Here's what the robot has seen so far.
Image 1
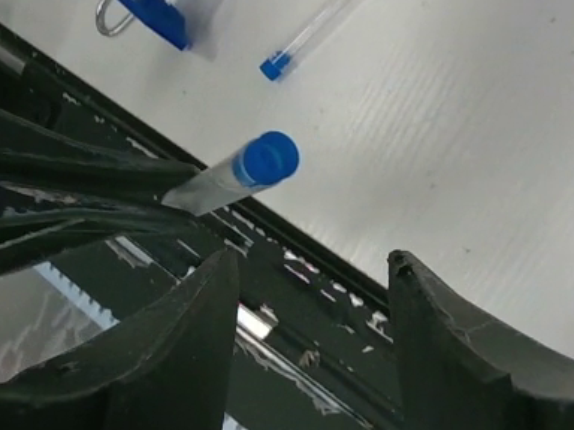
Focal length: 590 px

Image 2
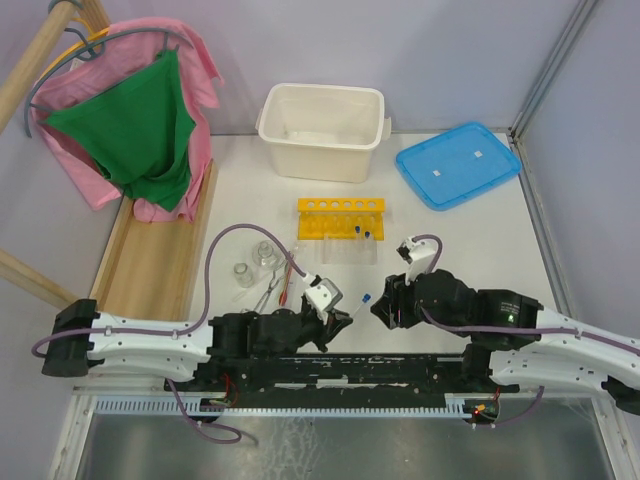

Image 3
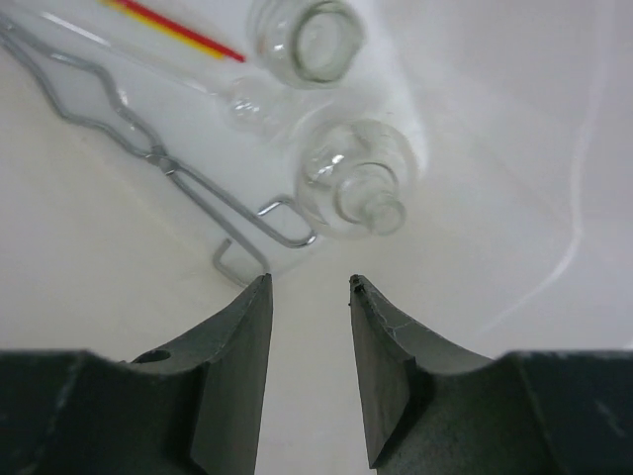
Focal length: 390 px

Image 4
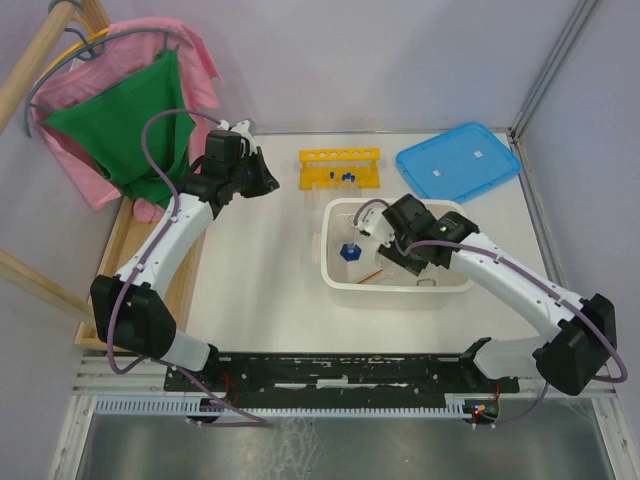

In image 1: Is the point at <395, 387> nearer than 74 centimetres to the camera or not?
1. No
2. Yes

2. Yes

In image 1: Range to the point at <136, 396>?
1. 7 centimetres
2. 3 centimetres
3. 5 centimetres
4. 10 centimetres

1. 7 centimetres

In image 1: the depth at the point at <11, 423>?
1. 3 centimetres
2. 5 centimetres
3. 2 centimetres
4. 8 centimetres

2. 5 centimetres

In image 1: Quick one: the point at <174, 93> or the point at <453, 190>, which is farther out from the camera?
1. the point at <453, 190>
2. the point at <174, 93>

2. the point at <174, 93>

